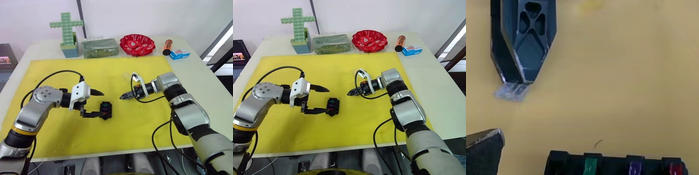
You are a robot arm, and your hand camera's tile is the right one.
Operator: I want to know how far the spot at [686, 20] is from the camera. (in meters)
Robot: 0.236m
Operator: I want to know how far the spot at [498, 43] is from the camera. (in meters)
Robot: 0.209m
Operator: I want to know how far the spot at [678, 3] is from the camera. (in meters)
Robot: 0.247m
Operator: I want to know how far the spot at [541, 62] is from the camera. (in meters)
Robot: 0.173m
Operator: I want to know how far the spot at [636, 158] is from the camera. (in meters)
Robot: 0.145m
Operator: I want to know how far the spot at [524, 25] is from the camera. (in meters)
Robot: 0.174m
